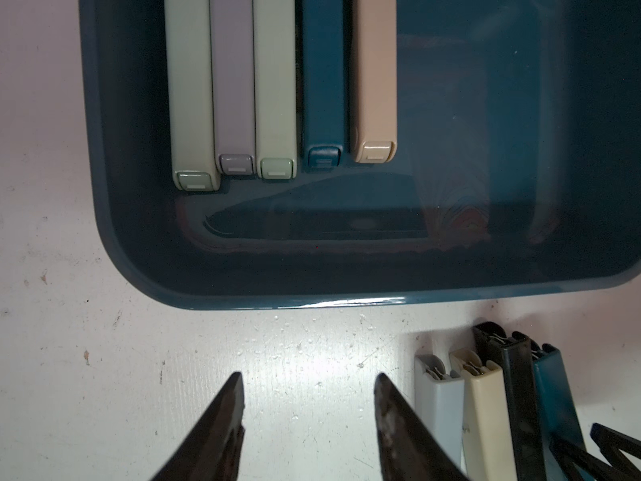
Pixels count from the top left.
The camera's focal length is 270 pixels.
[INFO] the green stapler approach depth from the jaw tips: 14.0 cm
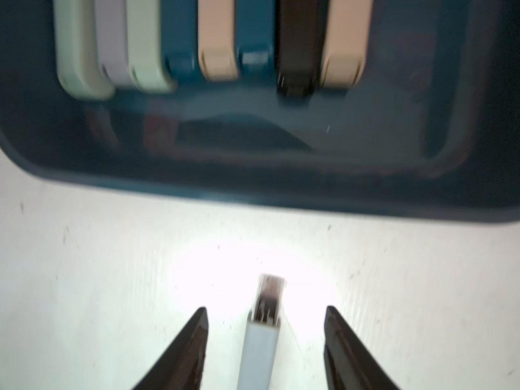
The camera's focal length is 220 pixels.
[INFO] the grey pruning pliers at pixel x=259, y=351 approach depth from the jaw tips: 4.2 cm
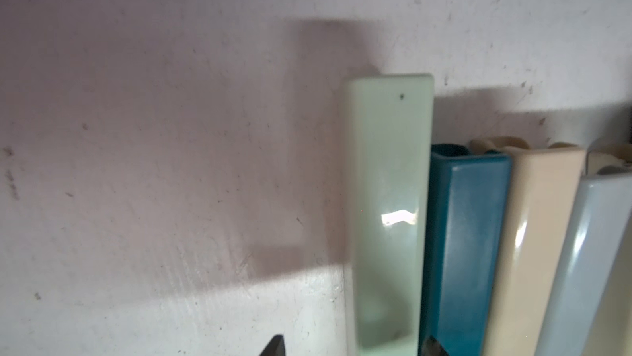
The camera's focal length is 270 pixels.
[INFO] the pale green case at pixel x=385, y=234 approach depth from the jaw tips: 1.3 cm
